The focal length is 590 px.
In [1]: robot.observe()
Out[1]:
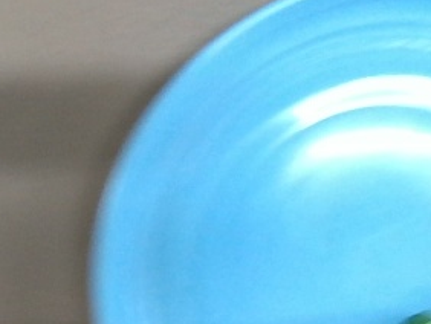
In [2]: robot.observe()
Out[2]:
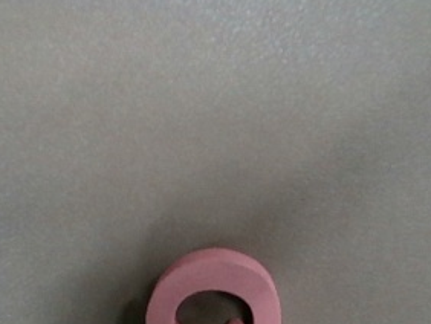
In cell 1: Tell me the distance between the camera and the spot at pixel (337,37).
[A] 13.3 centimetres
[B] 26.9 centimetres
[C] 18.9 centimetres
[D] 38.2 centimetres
[C] 18.9 centimetres
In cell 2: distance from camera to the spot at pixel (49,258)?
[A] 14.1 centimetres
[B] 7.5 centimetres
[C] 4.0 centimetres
[A] 14.1 centimetres
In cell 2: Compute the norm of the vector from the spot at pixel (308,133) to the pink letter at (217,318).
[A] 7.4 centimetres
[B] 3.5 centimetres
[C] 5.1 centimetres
[C] 5.1 centimetres
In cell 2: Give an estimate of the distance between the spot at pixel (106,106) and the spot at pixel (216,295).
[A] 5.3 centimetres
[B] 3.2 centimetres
[A] 5.3 centimetres
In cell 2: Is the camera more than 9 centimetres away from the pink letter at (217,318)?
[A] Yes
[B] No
[A] Yes
